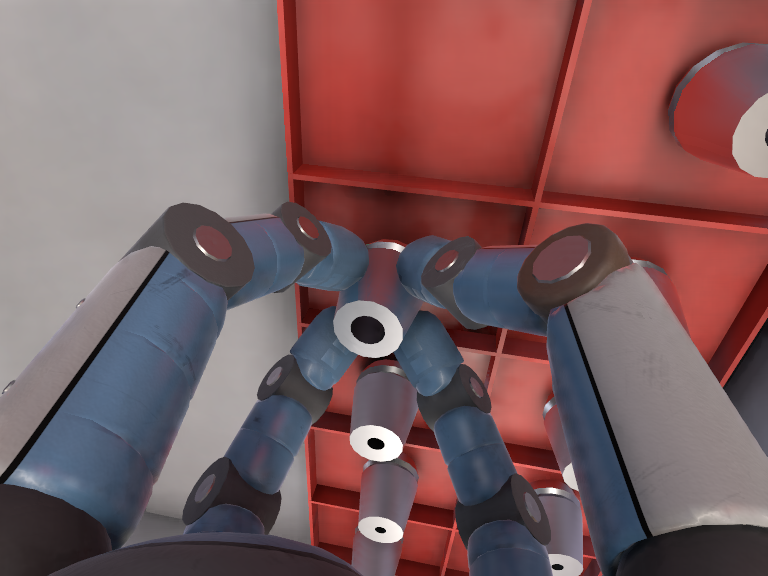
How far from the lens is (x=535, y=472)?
0.838 feet

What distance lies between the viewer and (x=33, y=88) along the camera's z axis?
184mm

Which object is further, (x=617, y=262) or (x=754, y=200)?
(x=754, y=200)

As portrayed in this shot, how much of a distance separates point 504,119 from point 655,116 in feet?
0.158

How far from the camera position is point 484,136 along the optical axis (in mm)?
164

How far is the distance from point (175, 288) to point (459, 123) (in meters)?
0.120

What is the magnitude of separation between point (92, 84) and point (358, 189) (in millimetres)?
110

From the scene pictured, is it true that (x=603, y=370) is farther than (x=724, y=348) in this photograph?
No

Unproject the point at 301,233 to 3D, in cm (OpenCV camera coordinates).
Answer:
(-2.3, -1.5, 12.9)

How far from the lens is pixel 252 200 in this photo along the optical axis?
0.637ft

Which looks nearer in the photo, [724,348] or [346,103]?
[346,103]

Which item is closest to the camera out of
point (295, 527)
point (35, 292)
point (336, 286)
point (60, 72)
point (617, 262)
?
point (617, 262)

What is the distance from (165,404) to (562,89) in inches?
5.44

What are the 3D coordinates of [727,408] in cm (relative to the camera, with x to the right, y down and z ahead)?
(4.6, 1.6, 6.1)

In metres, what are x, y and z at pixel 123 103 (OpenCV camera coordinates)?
(-0.102, -0.072, 0.181)

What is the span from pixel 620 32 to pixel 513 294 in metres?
0.098

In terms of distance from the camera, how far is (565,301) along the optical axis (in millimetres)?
88

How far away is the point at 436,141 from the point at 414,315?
2.51 inches

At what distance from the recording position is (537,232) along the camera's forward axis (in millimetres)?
180

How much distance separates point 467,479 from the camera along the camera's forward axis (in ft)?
0.481

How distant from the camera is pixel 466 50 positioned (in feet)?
0.495

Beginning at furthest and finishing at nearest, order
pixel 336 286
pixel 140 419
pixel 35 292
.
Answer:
1. pixel 35 292
2. pixel 336 286
3. pixel 140 419

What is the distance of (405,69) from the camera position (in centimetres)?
15.7
